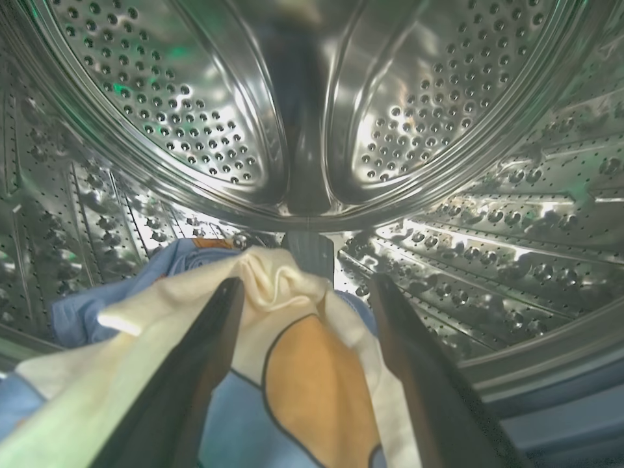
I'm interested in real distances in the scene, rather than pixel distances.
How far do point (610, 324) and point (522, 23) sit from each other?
270mm

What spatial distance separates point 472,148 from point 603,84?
11.2 cm

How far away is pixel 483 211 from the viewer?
0.976ft

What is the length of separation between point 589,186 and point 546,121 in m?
0.078

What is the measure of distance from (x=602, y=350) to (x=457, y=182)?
0.244 meters

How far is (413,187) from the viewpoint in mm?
342

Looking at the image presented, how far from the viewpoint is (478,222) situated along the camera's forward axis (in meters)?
0.296

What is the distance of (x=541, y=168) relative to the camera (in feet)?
0.877

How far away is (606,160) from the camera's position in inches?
8.89

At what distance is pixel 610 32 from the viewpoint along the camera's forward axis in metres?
0.227

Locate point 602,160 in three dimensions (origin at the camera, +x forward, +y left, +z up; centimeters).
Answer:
(22.9, -22.2, 5.6)

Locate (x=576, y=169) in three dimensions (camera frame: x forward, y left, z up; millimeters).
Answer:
(243, -213, 52)

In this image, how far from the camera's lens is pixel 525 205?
0.270 m

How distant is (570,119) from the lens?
25.6cm

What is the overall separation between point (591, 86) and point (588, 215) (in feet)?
0.365

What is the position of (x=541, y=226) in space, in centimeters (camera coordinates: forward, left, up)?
(25.5, -19.0, 0.6)

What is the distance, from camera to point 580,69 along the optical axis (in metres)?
0.250

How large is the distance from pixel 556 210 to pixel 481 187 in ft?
0.237
